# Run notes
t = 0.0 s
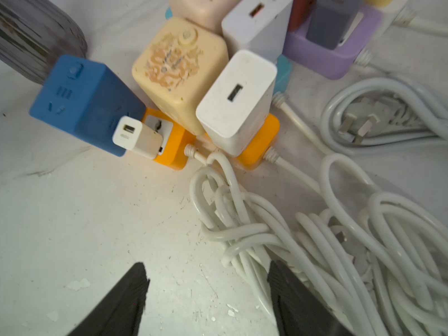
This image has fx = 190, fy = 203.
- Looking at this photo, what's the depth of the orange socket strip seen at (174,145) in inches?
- 7.3 inches
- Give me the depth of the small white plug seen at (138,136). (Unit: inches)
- 6.0 inches
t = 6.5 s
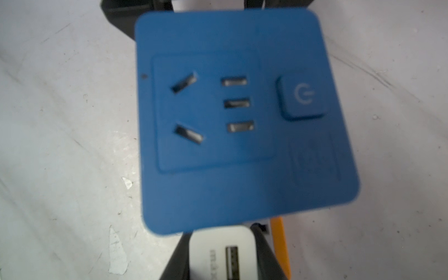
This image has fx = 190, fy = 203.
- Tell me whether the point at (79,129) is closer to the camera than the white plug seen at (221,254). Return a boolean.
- false
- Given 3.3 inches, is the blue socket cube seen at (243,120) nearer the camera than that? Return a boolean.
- true
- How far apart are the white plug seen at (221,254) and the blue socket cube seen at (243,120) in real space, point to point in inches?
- 2.0 inches
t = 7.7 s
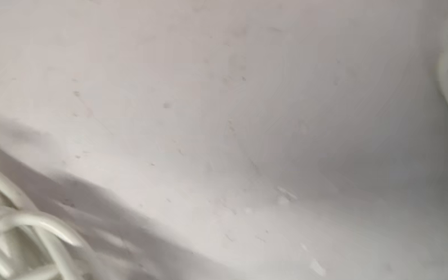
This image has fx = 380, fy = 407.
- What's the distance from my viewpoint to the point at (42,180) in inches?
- 7.7 inches
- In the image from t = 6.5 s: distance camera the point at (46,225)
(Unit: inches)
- 5.3 inches
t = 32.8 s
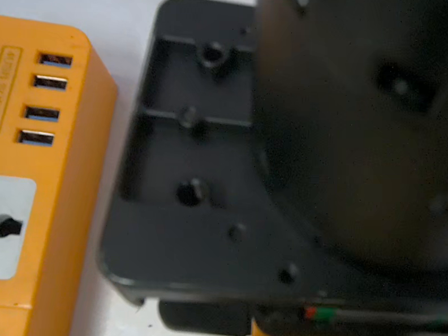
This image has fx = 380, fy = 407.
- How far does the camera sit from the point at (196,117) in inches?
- 3.1 inches
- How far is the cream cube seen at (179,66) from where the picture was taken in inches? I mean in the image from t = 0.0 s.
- 5.0 inches
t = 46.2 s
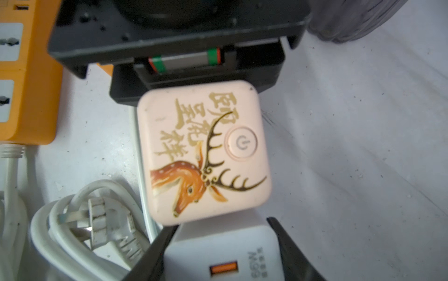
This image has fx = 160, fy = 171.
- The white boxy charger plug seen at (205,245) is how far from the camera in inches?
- 2.6 inches
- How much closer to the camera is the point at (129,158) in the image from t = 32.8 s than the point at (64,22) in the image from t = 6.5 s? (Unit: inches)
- 3.1 inches
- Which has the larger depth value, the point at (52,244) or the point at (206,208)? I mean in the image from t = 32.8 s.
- the point at (52,244)
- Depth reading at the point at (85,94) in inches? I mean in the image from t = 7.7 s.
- 7.8 inches
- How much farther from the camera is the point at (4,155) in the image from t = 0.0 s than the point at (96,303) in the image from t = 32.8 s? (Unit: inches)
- 3.8 inches
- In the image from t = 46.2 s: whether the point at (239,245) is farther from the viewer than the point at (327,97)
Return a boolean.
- false
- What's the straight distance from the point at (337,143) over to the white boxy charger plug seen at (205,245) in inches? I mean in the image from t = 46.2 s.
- 6.7 inches
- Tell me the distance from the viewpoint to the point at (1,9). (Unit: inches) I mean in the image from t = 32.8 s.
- 8.6 inches
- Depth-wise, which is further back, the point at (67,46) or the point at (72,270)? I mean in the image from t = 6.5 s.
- the point at (67,46)
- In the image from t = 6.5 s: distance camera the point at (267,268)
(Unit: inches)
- 2.9 inches
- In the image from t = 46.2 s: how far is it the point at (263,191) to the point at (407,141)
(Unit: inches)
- 8.4 inches
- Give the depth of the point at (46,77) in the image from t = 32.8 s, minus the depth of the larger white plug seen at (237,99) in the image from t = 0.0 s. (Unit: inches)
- 1.8 inches
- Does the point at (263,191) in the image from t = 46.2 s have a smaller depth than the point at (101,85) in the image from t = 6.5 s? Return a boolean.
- true
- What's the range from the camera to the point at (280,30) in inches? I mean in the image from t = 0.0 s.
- 5.9 inches
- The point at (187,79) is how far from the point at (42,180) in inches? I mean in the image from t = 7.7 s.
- 3.8 inches
